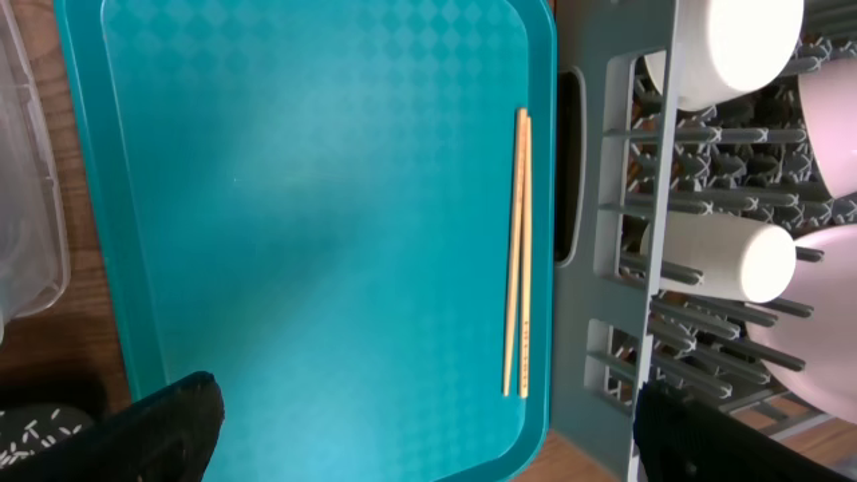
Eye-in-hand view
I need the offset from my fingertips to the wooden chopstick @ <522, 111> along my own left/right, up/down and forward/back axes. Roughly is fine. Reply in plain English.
Move the gripper 72 millimetres right, 16 millimetres up and 275 millimetres forward.
